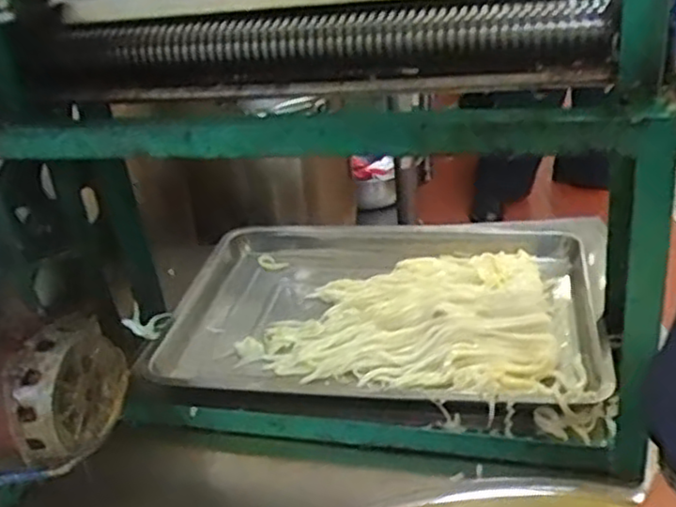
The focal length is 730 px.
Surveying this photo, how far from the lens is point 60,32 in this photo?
721 millimetres

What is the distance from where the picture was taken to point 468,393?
28.28 inches

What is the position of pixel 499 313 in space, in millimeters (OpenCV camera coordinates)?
(176, 65, 796)

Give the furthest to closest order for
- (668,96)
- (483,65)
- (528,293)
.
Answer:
(528,293)
(483,65)
(668,96)

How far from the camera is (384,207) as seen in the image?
1832 mm

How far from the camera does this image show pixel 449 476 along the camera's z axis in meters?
0.66

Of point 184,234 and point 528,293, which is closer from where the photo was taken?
point 528,293

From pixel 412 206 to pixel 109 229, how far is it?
102.9 cm

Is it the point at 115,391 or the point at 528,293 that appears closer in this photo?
the point at 115,391

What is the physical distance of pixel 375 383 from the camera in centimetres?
77.4

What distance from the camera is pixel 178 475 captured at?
747 millimetres

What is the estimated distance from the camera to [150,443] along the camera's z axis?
749 mm

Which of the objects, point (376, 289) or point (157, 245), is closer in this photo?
point (376, 289)

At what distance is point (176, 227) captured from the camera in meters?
1.05

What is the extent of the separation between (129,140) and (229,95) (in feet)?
0.30

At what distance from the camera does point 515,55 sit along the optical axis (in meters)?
0.55

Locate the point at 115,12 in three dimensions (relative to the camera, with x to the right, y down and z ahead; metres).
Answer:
(-0.241, -0.261, 0.794)

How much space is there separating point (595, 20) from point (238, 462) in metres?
0.52

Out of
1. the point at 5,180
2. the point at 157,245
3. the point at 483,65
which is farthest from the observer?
the point at 157,245

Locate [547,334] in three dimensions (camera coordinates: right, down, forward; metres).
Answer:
(0.224, 0.087, 0.779)

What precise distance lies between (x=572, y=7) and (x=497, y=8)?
0.05m

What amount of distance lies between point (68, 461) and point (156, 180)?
0.41 metres

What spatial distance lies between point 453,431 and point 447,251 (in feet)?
1.03
